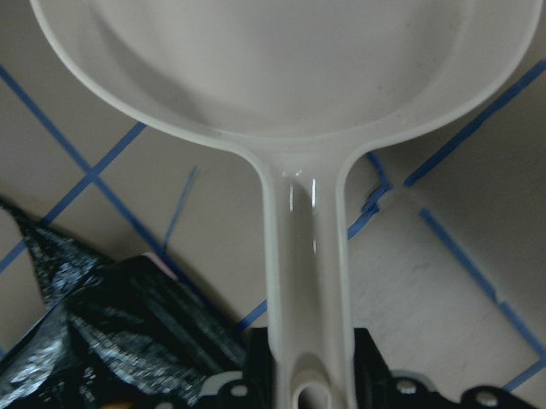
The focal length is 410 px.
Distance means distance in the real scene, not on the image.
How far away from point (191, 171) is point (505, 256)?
0.339 meters

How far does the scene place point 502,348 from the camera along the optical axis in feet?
1.399

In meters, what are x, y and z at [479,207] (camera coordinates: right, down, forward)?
(0.208, 0.003, 0.415)

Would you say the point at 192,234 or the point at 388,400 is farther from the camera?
the point at 192,234

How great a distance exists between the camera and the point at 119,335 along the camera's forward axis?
1.336 ft

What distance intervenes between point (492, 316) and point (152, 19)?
0.415 m

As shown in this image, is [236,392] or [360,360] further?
[360,360]

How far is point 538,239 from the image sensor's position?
409 millimetres

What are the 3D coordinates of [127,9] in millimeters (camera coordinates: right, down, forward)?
(-73, -98, 209)

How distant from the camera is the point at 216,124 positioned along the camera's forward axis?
215 millimetres

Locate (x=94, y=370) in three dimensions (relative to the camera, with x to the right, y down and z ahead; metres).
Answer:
(-0.179, 0.166, 0.414)

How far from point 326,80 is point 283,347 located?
5.68 inches

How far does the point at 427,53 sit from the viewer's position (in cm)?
21.5

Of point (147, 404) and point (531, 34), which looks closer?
point (147, 404)

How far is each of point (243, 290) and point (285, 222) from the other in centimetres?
31.9

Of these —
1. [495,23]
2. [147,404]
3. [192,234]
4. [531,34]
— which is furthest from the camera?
[192,234]

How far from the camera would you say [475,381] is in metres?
0.428

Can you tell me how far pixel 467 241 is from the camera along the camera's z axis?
16.52 inches

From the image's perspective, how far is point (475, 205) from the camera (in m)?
0.415

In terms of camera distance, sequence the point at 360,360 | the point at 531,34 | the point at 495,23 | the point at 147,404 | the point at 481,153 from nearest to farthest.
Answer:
the point at 147,404, the point at 360,360, the point at 531,34, the point at 495,23, the point at 481,153

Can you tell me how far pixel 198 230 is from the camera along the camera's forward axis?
458 mm

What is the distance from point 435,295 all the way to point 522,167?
15.4 centimetres

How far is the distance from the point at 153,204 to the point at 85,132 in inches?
4.43
